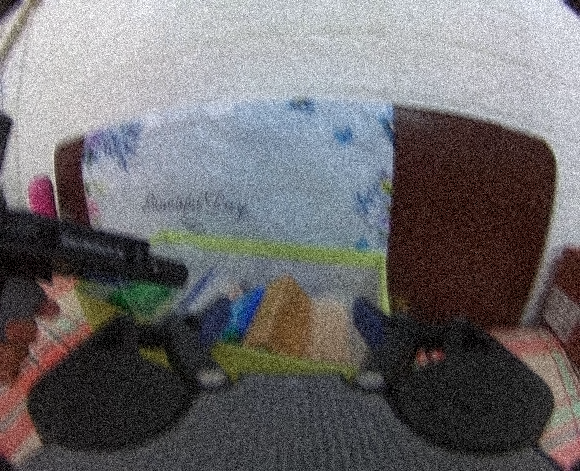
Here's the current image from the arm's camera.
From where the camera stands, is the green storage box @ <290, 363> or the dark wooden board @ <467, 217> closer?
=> green storage box
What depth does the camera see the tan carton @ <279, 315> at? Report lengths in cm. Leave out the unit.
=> 17.9
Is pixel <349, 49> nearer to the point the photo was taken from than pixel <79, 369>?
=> no
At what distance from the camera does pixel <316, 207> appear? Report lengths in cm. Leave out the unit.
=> 27.9
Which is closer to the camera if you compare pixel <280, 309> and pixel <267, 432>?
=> pixel <267, 432>
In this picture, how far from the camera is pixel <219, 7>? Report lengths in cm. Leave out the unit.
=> 25.1
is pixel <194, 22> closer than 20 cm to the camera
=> no
